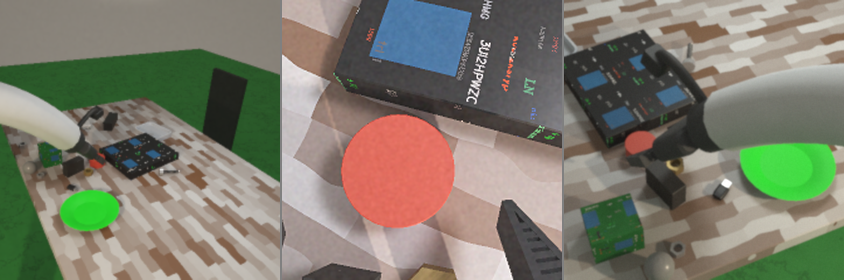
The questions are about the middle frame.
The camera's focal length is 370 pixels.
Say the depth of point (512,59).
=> Close to 15.9 centimeters.
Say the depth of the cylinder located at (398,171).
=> Close to 15.4 centimeters.
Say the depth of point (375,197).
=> Close to 15.2 centimeters.
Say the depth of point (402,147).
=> Close to 15.6 centimeters.
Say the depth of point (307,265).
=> Close to 17.3 centimeters.
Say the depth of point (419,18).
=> Close to 16.5 centimeters.
